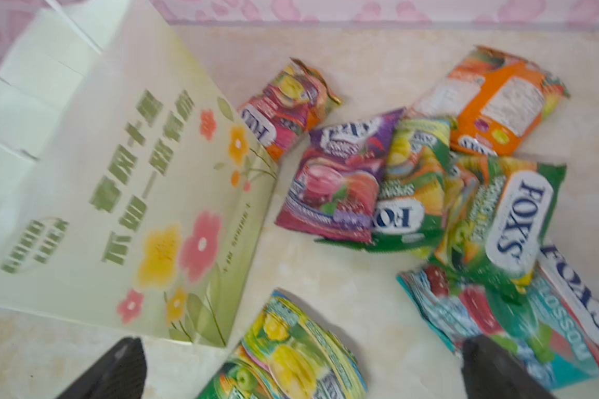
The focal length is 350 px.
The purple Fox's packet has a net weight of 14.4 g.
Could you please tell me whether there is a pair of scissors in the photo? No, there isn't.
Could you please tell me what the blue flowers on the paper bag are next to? The flowers are pink, yellow and orange, not blue.
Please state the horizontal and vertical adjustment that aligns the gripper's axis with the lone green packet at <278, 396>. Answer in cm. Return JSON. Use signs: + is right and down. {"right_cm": -2.0, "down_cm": 23.5}
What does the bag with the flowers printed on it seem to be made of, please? It seems to be made of paper or thin card.
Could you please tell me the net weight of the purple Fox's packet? The purple Fox's packet has a net weight of 14.4 g.
